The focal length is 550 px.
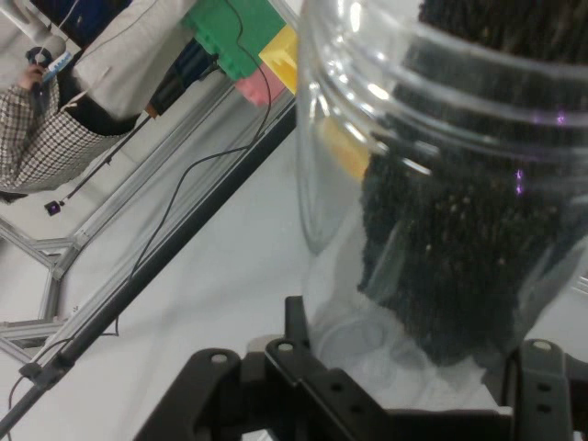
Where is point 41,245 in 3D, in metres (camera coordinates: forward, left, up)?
(2.788, 1.254, -0.126)

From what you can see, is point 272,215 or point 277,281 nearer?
point 277,281

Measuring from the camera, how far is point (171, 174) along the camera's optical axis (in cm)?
265.5

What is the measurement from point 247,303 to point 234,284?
0.123 meters

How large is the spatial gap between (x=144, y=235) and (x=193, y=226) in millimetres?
1679

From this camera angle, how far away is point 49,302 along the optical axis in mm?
2374

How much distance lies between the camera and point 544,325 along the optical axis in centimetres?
83.1

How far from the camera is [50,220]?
291.7cm

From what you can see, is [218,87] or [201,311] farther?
[218,87]

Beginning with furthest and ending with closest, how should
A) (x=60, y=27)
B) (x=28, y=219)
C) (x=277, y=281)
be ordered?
(x=28, y=219), (x=60, y=27), (x=277, y=281)

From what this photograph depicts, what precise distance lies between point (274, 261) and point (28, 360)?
39.96 inches

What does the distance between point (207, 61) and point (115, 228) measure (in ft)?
2.962

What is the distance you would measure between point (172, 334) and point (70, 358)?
0.862 meters

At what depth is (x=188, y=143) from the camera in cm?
282.6

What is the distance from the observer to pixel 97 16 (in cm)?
227.7

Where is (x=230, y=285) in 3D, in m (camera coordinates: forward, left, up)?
(1.486, 0.171, -0.174)

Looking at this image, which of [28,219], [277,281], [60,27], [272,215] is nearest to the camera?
[277,281]

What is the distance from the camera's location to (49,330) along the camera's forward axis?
1.981 m

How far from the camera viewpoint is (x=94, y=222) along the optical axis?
2.866 m

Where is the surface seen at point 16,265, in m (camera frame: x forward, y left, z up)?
(3.164, 1.563, -0.257)

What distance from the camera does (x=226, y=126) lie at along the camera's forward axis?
2.585m

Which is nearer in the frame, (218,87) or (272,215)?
(272,215)

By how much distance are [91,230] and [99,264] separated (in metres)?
0.485
